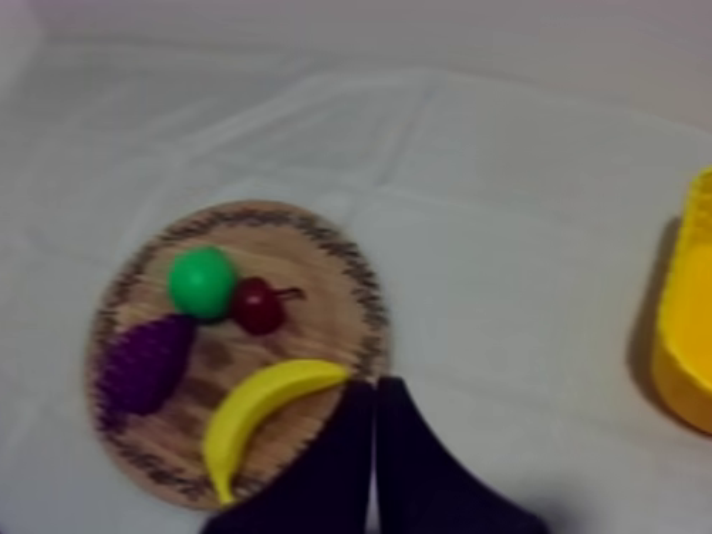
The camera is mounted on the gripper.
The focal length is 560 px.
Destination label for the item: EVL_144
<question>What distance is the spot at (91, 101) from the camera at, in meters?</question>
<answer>Roughly 0.737 metres from the viewpoint.</answer>
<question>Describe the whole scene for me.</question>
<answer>A round wooden board with a dark patterned border sits on a pale cloth, holding a yellow banana, a purple bunch of grapes, a round green item and a dark red cherry-like fruit. A yellow container is partly visible at the right edge. The dark gripper fingers show at the bottom, and the picture is a little blurry.</answer>
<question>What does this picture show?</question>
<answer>It shows toy-like fruit on a round patterned board, with part of a yellow container off to the right and a dark gripper at the bottom.</answer>
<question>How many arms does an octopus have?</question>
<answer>Eight arms</answer>
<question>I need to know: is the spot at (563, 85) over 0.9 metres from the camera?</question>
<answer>no</answer>
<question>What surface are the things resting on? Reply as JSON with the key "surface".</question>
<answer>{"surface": "pale grey-white cloth with creases"}</answer>
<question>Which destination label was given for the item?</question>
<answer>EVL_144</answer>
